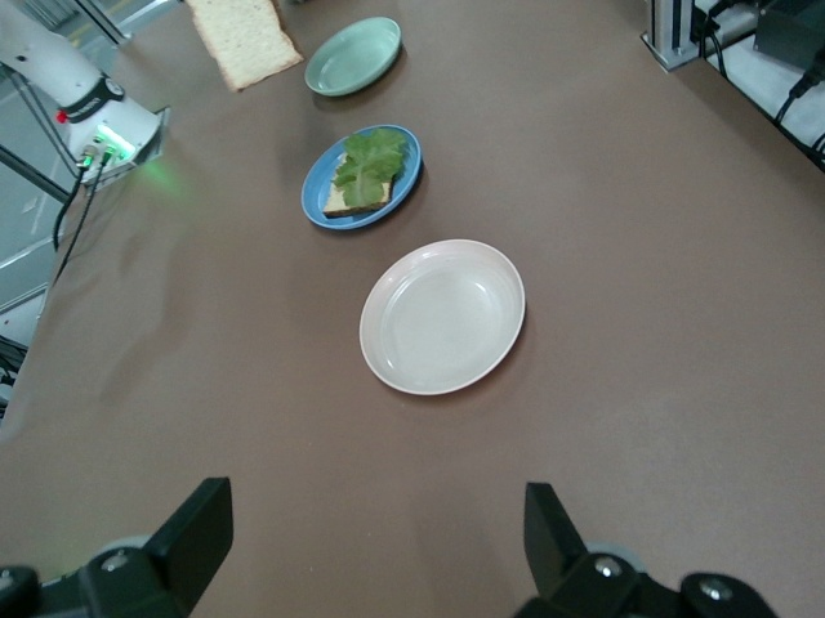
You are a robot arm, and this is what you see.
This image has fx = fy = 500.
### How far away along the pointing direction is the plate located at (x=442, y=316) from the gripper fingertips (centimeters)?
I'd say 41.8 cm.

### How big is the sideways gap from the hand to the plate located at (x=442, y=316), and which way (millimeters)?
46 mm right.

